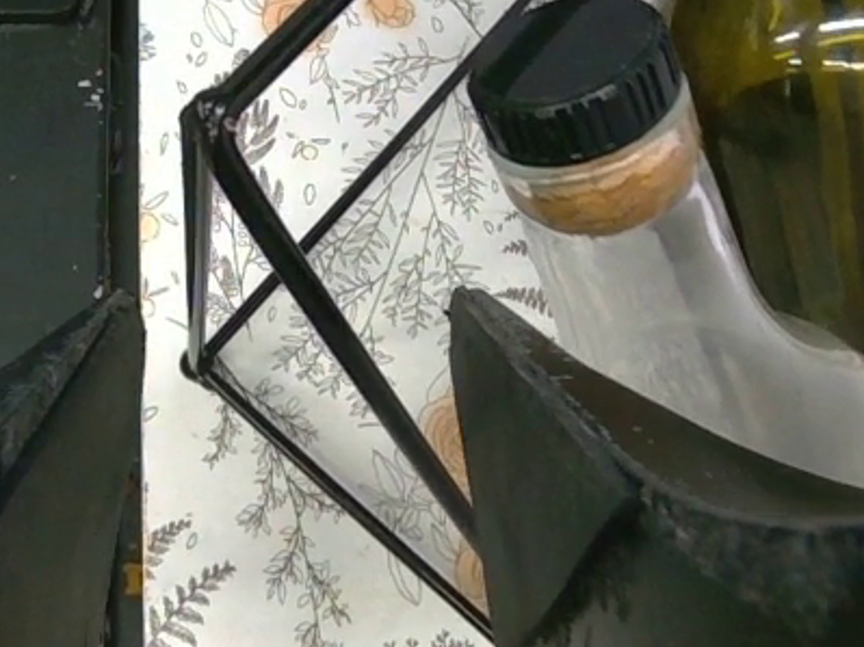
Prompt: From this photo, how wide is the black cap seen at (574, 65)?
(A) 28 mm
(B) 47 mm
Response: (A) 28 mm

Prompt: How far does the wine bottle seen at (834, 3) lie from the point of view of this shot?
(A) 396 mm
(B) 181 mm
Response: (B) 181 mm

